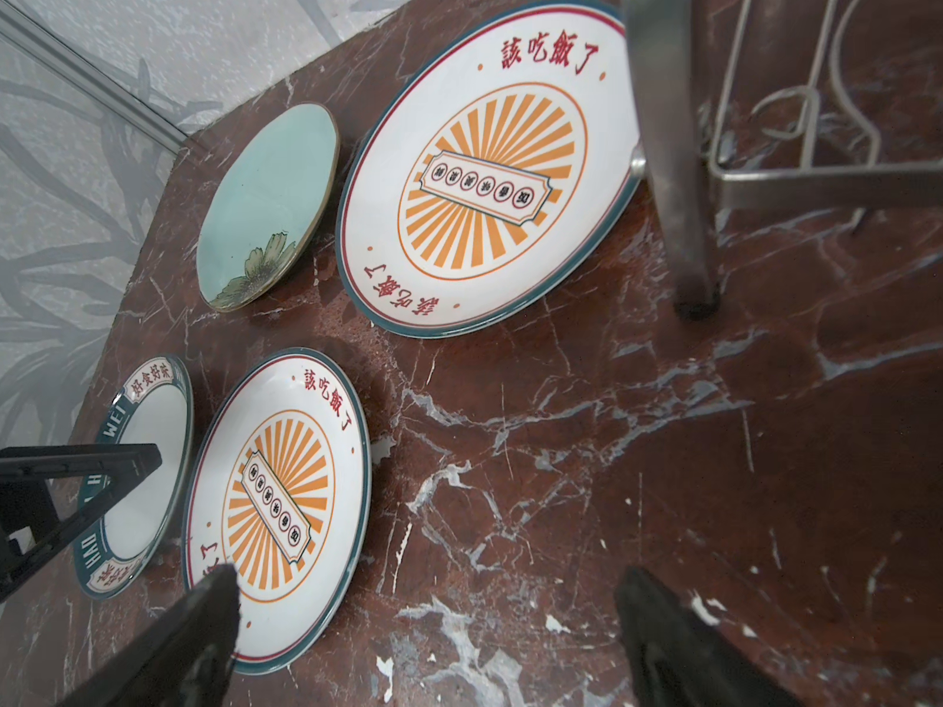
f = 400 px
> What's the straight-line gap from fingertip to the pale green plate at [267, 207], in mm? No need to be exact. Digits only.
376
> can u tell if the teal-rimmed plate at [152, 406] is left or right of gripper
left
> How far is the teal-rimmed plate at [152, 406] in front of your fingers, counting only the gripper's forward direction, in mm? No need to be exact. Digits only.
281
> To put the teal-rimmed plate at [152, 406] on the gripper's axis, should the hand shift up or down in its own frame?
down
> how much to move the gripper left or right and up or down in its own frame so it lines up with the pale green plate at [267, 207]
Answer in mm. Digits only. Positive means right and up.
-146, 35
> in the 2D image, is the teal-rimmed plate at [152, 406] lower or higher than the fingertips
higher
